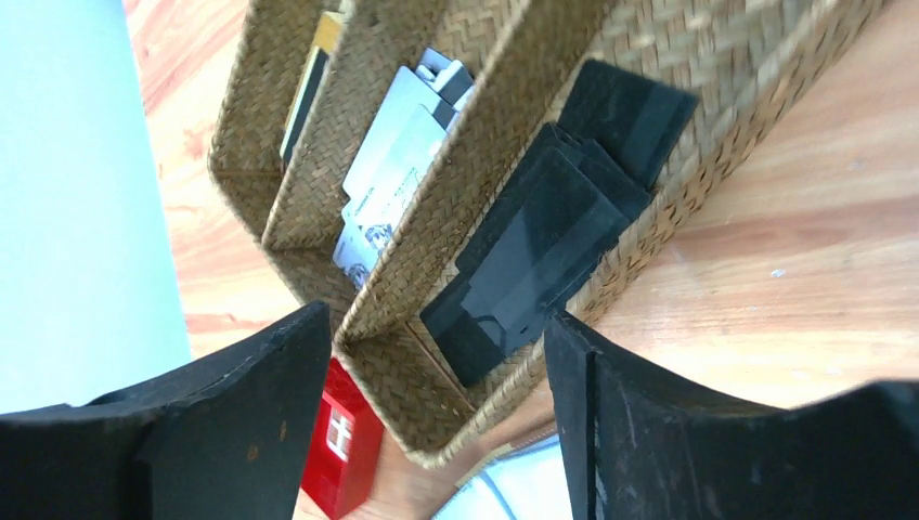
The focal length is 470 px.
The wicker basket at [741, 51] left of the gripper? nope
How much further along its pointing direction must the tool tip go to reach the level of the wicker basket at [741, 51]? 9.2 cm
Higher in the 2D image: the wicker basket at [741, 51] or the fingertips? the wicker basket at [741, 51]
